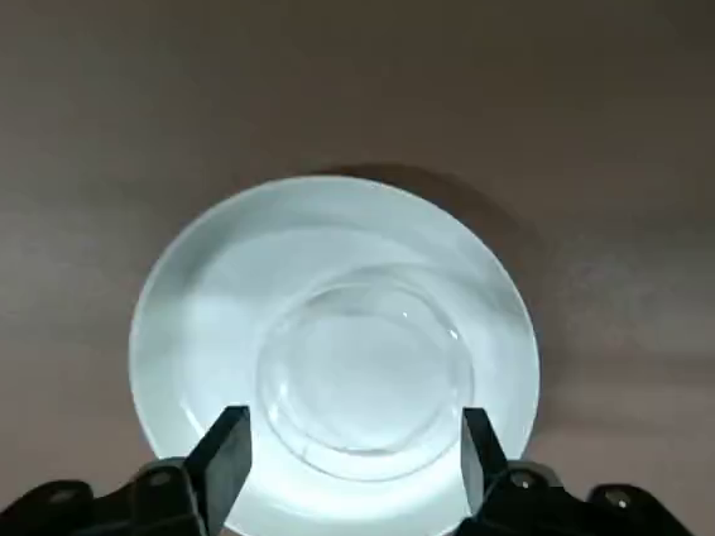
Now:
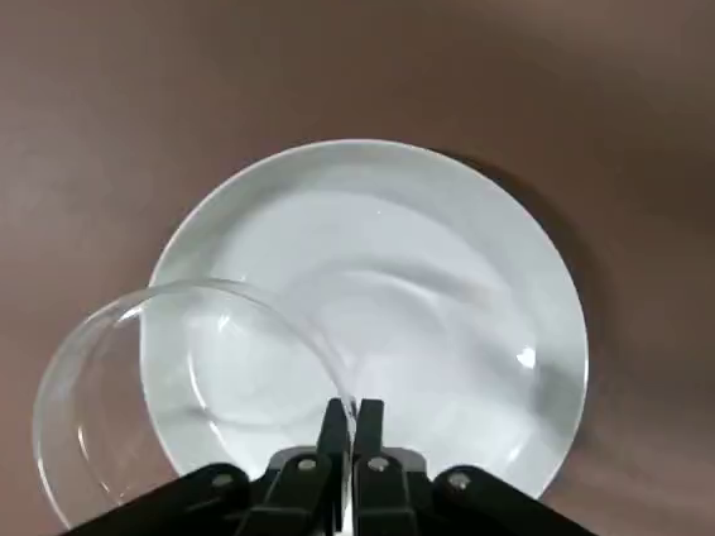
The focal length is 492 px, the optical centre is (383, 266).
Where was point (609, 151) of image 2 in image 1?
[506, 128]
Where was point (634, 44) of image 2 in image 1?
[504, 25]
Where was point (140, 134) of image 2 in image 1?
[92, 217]
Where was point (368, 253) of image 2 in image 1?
[315, 272]
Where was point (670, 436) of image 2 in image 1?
[627, 368]
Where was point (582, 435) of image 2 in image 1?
[548, 385]
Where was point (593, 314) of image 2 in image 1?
[530, 277]
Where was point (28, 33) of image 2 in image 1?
out of view
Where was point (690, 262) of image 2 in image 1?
[606, 210]
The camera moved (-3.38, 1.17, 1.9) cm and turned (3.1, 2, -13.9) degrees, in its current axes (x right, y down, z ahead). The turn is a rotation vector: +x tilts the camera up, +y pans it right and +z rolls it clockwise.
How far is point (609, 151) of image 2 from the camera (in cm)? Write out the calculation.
In image 1: (506, 128)
Lens distortion: small
Without the rotation = (506, 128) rotated by (-3.1, -2, 13.9) degrees = (512, 188)
Disparity in x = 512 - 609 = -97 px
Pixels from centre = 512 - 383 = 129 px
Depth = (focal length * move right - pixels from centre * move ahead) / disparity = (492 * (-3.38) - 129 * 1.9) / (-97) = (-1662.96 - 245.1) / (-97) = -1908.06 / (-97) = 19.7 cm
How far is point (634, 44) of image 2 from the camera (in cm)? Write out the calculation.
In image 1: (504, 25)
Lens distortion: small
Without the rotation = (504, 25) rotated by (-3.1, -2, 13.9) degrees = (533, 92)
Disparity in x = 533 - 634 = -101 px
Pixels from centre = 533 - 383 = 150 px
Depth = (focal length * move right - pixels from centre * move ahead) / disparity = (492 * (-3.38) - 150 * 1.9) / (-101) = (-1662.96 - 285) / (-101) = -1947.96 / (-101) = 19.3 cm
